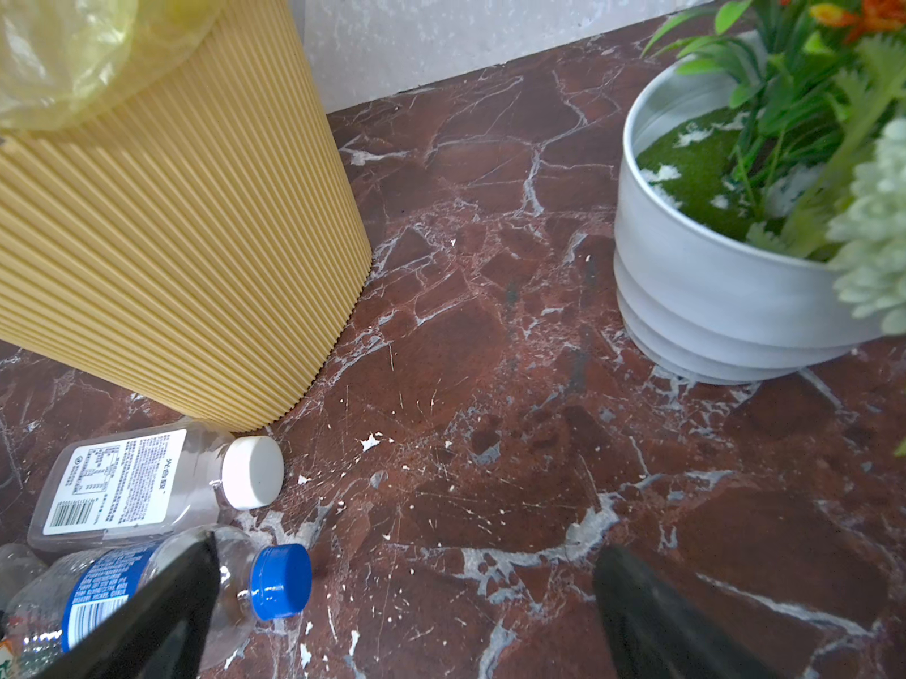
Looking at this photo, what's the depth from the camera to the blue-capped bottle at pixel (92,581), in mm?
193 mm
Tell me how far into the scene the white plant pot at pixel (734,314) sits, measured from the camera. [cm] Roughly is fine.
15 cm
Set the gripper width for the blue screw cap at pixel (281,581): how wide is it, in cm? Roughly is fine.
3 cm
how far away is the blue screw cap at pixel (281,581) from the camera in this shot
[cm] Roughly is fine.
18 cm
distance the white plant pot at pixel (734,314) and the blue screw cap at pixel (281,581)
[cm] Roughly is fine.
22 cm
